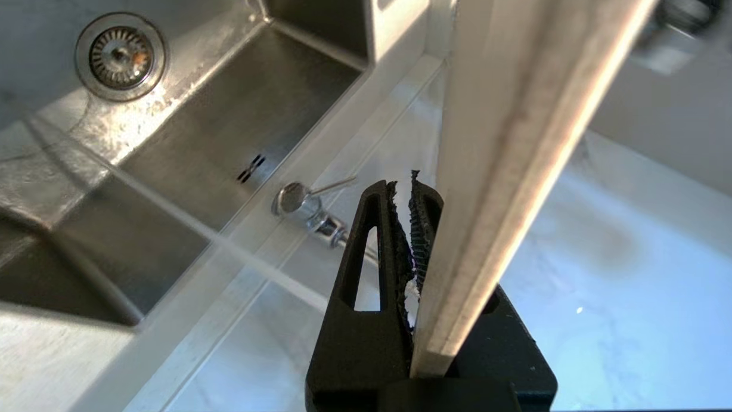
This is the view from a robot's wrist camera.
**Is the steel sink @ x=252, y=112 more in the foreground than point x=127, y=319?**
No

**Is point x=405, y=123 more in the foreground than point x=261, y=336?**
No

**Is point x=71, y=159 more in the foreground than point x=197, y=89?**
Yes

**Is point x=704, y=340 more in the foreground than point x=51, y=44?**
No

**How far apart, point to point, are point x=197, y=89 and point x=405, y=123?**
Point x=405, y=123 lies at a distance from point x=197, y=89 of about 34.3 cm.

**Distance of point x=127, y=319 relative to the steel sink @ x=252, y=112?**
Between the steel sink @ x=252, y=112 and point x=127, y=319, the distance is 32.2 cm.

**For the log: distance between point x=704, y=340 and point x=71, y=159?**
A straight line from point x=704, y=340 to point x=71, y=159 would be 87.7 cm long.

